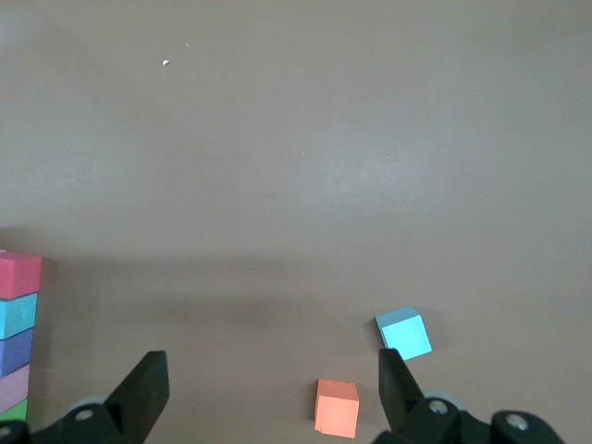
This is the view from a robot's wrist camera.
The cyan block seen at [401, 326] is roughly 6.5 centimetres across.
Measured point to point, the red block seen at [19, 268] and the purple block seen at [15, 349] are 13.6 centimetres apart.
